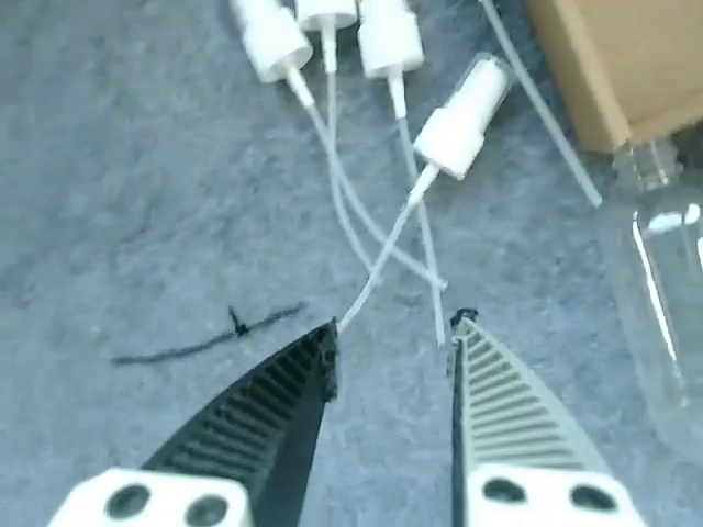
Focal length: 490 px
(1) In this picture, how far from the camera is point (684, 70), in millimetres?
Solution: ~176 mm
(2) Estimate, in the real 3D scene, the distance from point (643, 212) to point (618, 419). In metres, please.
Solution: ~0.088 m
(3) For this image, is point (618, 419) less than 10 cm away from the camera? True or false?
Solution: false
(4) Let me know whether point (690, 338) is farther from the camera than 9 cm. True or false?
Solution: true
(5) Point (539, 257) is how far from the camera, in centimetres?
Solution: ~20.1 cm
